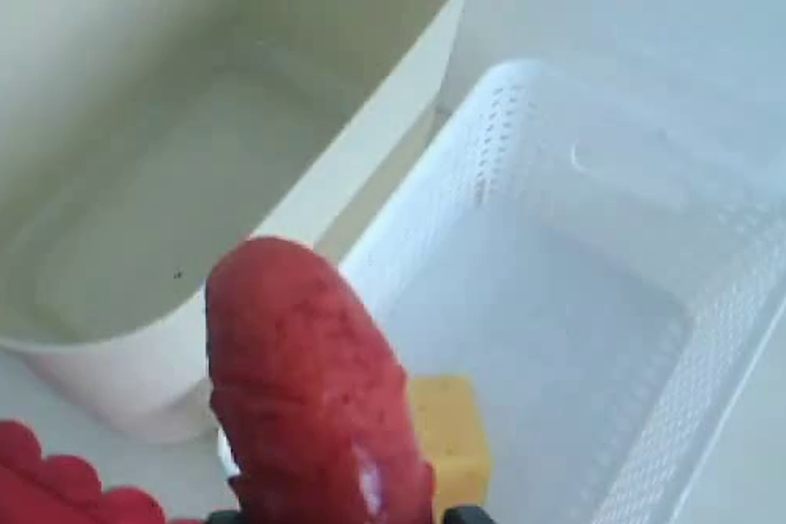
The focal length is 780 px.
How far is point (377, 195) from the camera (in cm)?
33.3
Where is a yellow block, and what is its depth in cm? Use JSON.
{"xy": [445, 410], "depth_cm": 34.2}
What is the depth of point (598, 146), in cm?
34.4
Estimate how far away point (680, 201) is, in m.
0.339
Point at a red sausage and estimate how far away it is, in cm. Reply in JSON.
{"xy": [332, 489], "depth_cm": 9.7}
